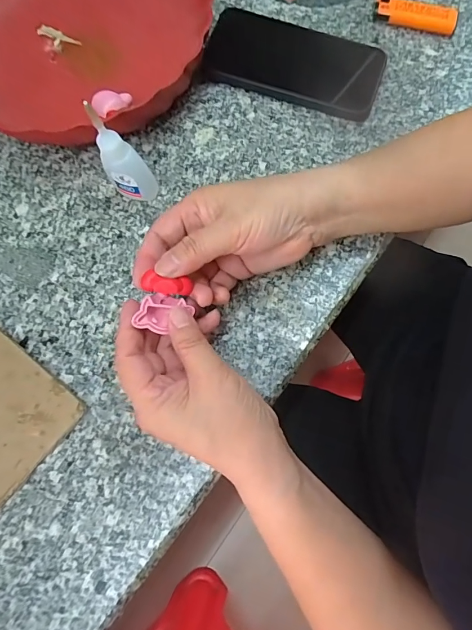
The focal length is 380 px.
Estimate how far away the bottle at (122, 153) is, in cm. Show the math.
Opposite edges: (82, 102), (156, 196)
Physical size ~ 8.9 cm
Size in pixels = sqrt((156 - 82)**2 + (196 - 102)**2) = 120 px
Depth = focal length * physical size / size in pixels = 380 * 8.9 / 120 = 28.2 cm
